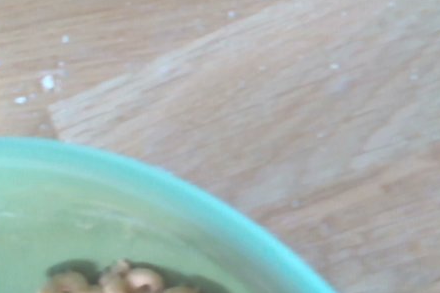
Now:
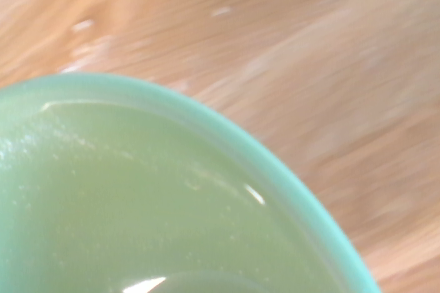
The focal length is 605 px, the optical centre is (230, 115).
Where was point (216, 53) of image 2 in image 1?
[104, 39]
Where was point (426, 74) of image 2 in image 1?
[415, 111]
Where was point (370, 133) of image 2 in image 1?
[332, 186]
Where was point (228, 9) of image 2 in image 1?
out of view
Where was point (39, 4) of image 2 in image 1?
out of view
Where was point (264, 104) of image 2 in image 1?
[178, 126]
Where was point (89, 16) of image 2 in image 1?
out of view
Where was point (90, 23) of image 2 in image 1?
out of view
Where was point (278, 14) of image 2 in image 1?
out of view
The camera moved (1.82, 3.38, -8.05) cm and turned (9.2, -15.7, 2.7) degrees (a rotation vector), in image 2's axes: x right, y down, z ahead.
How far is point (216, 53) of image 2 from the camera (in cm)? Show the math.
Same point in image 1: (104, 39)
Lens distortion: small
Without the rotation = (104, 39) rotated by (-9.2, 15.7, -2.7) degrees = (271, 140)
Shift in y = 140 - 53 = 87 px
Pixels from centre = 140 - 115 = 25 px
Depth = (focal length × move down - pixels from centre × move ahead) / shift = (605 × 3.38 - 25 × (-8.05)) / 87 = (2044.9 - (-201.25)) / 87 = 2246.15 / 87 = 25.8 cm
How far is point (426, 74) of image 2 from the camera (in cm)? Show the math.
Same point in image 1: (415, 111)
Lens distortion: small
Without the rotation = (415, 111) rotated by (-9.2, 15.7, -2.7) degrees = (624, 201)
Shift in x = 624 - 426 = 198 px
Pixels from centre = 624 - 230 = 394 px
Depth = (focal length × move right - pixels from centre × move ahead) / shift = (605 × 1.82 - 394 × (-8.05)) / 198 = (1101.1 - (-3171.7)) / 198 = 4272.8 / 198 = 21.6 cm
